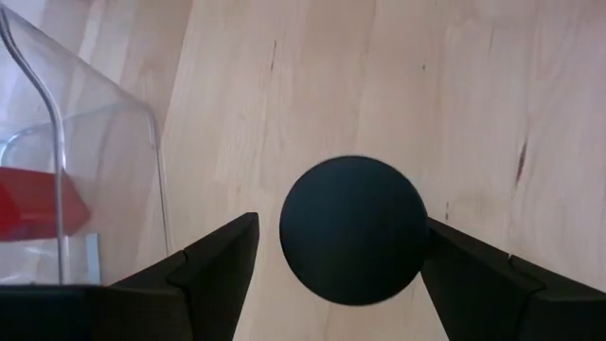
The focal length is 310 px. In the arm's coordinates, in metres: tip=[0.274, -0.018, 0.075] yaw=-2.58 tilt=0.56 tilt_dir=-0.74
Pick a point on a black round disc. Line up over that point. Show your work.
Black round disc: pixel (354, 233)
Going straight down, the gripper lands at: (334, 227)
Error right in the picture ≈ 0.008 m
Error up in the picture ≈ -0.001 m
Picture right, in the arm's axes = (cos(yaw), sin(yaw)) = (cos(-2.58), sin(-2.58)) = (-0.846, -0.533)
Picture up, in the arm's axes = (-sin(yaw), cos(yaw)) = (0.533, -0.846)
Move = error right × picture right + error up × picture up = 0.008 × (-0.846, -0.533) + (-0.001) × (0.533, -0.846) = (-0.007, -0.003) m
New position = tip + move = (0.274, -0.018) + (-0.007, -0.003) = (0.267, -0.021) m
Length of the move = √((-0.007)² + (-0.003)²) = 0.008 m
Lined up before moving (within 0.02 m)? 0.008 < 0.02, so yes
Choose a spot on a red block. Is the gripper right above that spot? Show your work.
Red block: pixel (28, 224)
Going straight down, the gripper lands at: (334, 227)
Error right in the picture ≈ -0.193 m
Error up in the picture ≈ 0.005 m
Picture right, in the arm's axes = (cos(yaw), sin(yaw)) = (cos(-2.58), sin(-2.58)) = (-0.846, -0.533)
Picture up, in the arm's axes = (-sin(yaw), cos(yaw)) = (0.533, -0.846)
Move = error right × picture right + error up × picture up = -0.193 × (-0.846, -0.533) + 0.005 × (0.533, -0.846) = (0.166, 0.099) m
New position = tip + move = (0.274, -0.018) + (0.166, 0.099) = (0.440, 0.081) m
Length of the move = √(0.166² + 0.099²) = 0.193 m
Lined up (within 0.02 m)? 0.193 ≥ 0.02, so no
